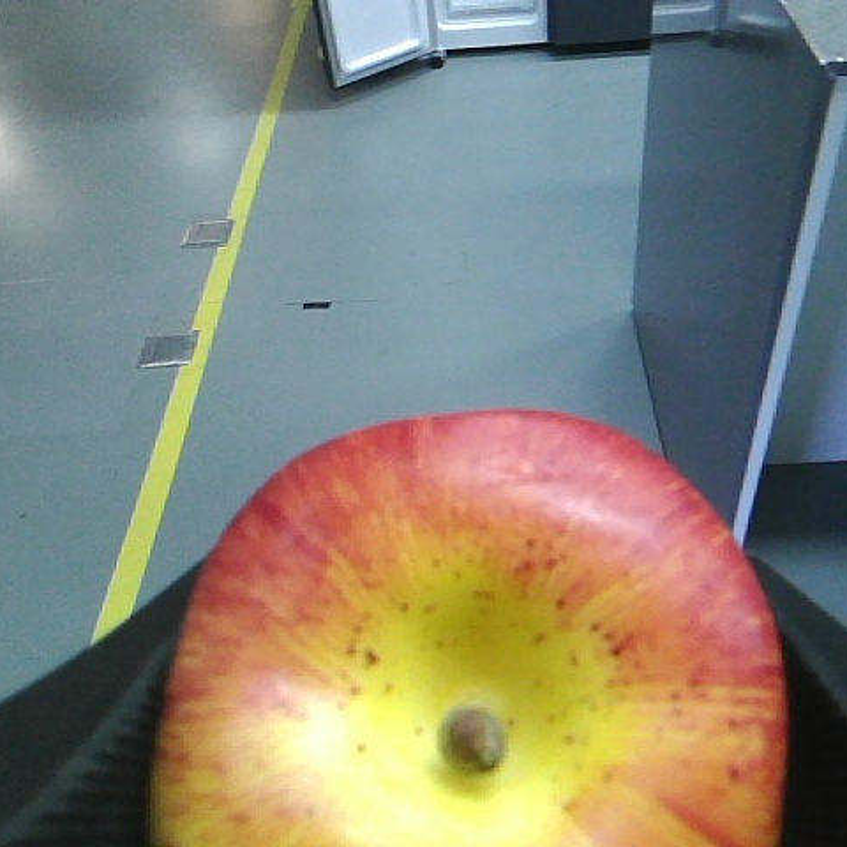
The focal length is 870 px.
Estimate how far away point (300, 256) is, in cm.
217.5
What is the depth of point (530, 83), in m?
2.74
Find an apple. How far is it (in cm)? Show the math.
Pixel: (477, 627)
Edge pixels: (184, 628), (775, 628)
Size in pixels = 775 − 184 = 591 px
True size ≈ 5.9 cm
Distance = focal length × true size / size in pixels = 870 × 5.9 / 591 = 8.7 cm
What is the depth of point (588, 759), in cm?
8.2
